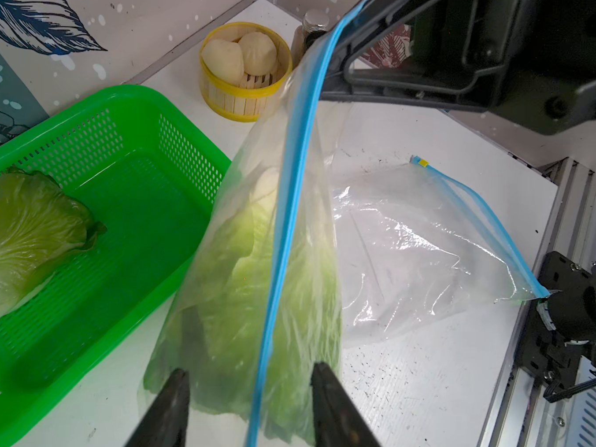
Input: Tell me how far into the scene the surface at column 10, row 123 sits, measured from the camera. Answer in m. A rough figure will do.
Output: 0.38 m
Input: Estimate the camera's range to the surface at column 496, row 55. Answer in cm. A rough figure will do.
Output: 13 cm
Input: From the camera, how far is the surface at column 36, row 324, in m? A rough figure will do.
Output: 0.32 m
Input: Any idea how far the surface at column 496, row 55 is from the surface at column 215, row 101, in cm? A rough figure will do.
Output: 45 cm
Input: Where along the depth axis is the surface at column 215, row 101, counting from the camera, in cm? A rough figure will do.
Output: 49 cm
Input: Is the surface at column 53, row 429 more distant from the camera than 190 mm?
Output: Yes
